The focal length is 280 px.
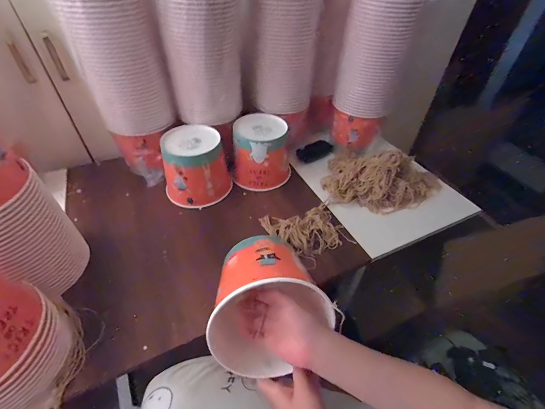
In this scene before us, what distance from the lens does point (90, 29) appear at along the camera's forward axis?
19.75 inches

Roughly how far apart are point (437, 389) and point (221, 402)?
0.273 metres

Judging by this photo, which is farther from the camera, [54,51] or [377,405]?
[54,51]

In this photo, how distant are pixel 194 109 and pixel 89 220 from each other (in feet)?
1.176

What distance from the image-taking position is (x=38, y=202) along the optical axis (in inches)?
17.92

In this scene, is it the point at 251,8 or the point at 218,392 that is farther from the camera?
the point at 251,8

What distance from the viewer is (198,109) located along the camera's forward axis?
0.665m

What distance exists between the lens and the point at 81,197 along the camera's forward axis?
2.281ft

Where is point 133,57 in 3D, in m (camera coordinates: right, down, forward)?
(-0.277, -0.292, 0.556)

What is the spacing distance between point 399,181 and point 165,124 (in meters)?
0.587

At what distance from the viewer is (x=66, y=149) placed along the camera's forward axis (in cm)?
79.5

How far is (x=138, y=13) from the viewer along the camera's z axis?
1.643ft

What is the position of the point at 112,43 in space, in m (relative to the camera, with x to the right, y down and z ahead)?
(-0.303, -0.305, 0.530)

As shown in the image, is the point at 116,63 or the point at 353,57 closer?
the point at 116,63

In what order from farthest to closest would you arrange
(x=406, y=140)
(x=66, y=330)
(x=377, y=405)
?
1. (x=406, y=140)
2. (x=66, y=330)
3. (x=377, y=405)

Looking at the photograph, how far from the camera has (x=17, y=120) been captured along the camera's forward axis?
692 mm

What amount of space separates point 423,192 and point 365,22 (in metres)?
0.443

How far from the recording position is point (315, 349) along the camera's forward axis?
363 millimetres

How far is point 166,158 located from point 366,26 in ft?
1.781

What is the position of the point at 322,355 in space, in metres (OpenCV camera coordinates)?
(0.064, 0.195, 0.362)

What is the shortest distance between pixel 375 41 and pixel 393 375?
677 mm

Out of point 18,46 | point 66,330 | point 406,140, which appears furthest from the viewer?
point 406,140

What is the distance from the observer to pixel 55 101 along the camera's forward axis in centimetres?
71.6
